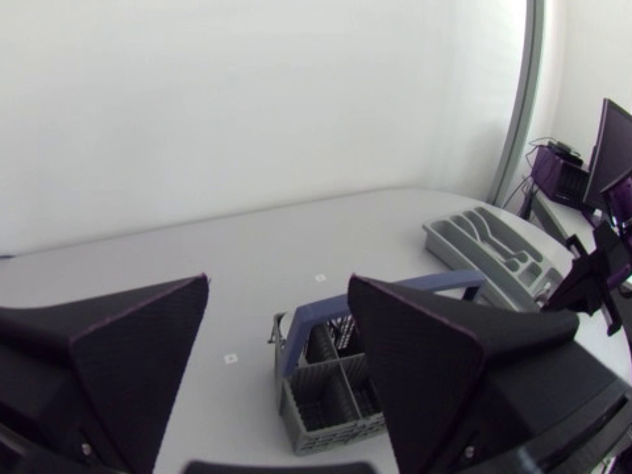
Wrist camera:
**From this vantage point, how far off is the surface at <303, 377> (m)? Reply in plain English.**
The depth of the surface at <303, 377> is 0.289m.

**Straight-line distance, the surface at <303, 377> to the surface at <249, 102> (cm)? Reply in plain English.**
Taking depth into account, the surface at <303, 377> and the surface at <249, 102> are 54.7cm apart.

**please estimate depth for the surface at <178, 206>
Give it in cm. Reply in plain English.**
The surface at <178, 206> appears at a camera distance of 63.6cm.

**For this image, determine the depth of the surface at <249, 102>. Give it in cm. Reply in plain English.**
From where the picture was taken, the surface at <249, 102> is about 58.8cm away.

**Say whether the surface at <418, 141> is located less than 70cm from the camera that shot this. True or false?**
false

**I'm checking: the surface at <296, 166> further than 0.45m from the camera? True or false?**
true

